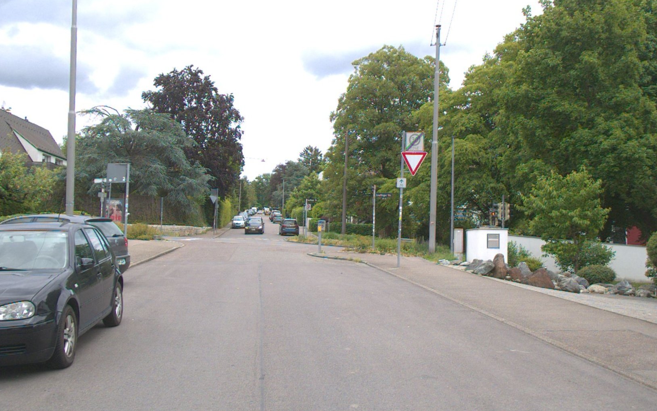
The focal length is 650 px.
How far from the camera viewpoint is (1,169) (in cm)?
2377

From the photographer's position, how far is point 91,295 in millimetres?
7277

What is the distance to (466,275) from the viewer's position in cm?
1805

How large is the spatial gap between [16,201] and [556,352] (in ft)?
72.1

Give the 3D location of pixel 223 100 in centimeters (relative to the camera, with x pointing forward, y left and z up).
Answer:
(7276, 1180, 1127)

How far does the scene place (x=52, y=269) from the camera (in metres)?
6.93

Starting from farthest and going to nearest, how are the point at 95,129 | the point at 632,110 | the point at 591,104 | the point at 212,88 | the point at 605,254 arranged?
1. the point at 212,88
2. the point at 95,129
3. the point at 591,104
4. the point at 632,110
5. the point at 605,254

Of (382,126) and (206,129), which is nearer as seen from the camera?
(382,126)

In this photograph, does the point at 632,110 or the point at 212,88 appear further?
the point at 212,88

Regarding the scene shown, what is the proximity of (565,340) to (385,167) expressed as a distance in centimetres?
4720

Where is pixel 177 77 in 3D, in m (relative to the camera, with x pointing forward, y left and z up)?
(73.77, 17.10, 13.80)

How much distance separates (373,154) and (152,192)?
19.2 metres

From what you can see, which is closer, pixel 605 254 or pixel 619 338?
pixel 619 338

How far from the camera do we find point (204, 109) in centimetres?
7235

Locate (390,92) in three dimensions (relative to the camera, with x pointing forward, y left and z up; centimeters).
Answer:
(5617, -533, 925)

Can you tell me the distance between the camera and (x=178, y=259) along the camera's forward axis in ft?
74.1

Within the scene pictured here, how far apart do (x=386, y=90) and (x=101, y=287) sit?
50443mm

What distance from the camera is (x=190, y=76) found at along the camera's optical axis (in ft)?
242

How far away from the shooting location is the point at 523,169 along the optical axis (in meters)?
30.7

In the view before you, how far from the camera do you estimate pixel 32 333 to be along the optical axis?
5.84 m

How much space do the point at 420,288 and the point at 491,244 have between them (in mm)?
8223

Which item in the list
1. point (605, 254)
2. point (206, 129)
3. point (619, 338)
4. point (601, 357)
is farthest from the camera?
point (206, 129)

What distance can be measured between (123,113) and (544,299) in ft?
160
